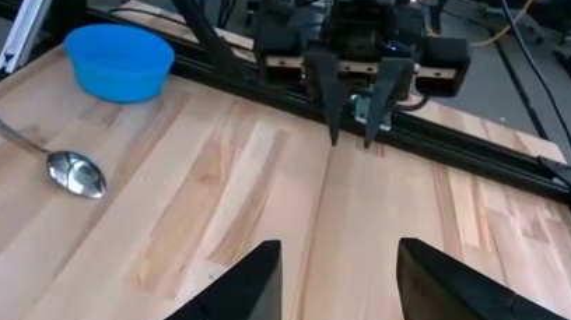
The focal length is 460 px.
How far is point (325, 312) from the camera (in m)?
0.388
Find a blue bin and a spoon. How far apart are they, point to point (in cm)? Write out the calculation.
Blue bin: pixel (121, 56), depth: about 56.1 cm
Spoon: pixel (74, 171), depth: about 41.4 cm
Difference in the image plane: about 14.8 cm
Depth difference = 56.1 - 41.4 = 14.7 cm
Distance = sqrt(difference in the image plane^2 + depth difference^2) = sqrt(14.8^2 + 14.7^2) = 20.9 cm
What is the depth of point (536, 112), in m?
3.236
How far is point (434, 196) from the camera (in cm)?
56.5
